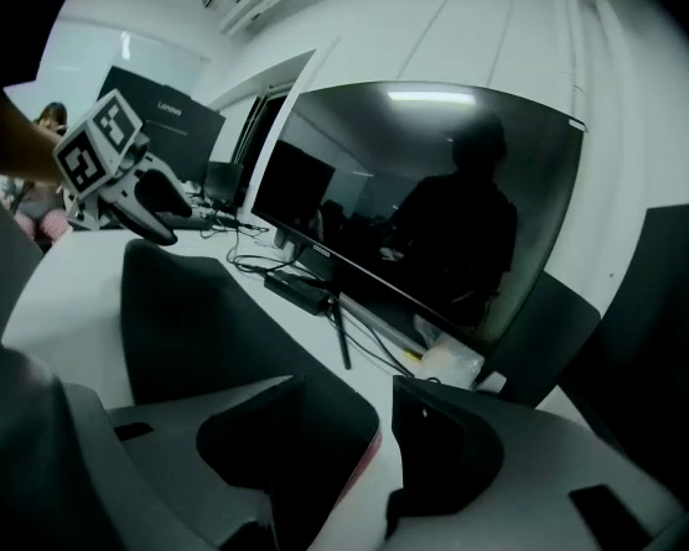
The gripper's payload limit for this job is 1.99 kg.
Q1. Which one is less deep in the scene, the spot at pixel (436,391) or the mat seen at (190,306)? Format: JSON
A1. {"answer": "spot at pixel (436,391)"}

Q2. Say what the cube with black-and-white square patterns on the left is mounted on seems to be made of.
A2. It seems to be made of light grey plastic.

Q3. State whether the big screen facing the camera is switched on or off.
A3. It appears to be off, with only reflections showing on it.

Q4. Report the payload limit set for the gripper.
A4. 1.99 kg

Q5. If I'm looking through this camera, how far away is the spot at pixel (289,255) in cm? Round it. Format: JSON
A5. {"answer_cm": 54}

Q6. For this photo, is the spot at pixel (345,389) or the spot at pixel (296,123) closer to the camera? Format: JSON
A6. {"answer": "spot at pixel (345,389)"}

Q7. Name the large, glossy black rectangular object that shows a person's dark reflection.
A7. It is a monitor.

